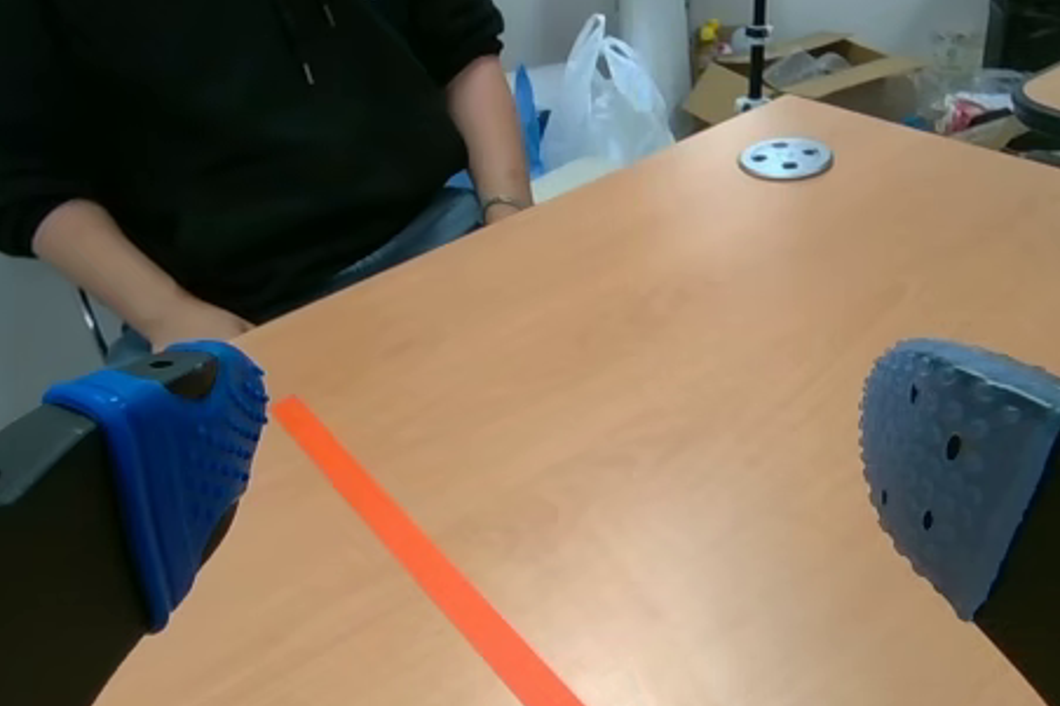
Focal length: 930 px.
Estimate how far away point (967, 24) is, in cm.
236.6
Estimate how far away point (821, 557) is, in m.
0.44
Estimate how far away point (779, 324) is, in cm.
59.5
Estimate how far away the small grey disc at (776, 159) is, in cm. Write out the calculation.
Physical size: about 7.5 cm
Edge pixels: (742, 159), (833, 159)
Size in the image = 833 - 742 = 91 px
Distance = focal length * physical size / size in the image = 930 * 7.5 / 91 = 76.6 cm
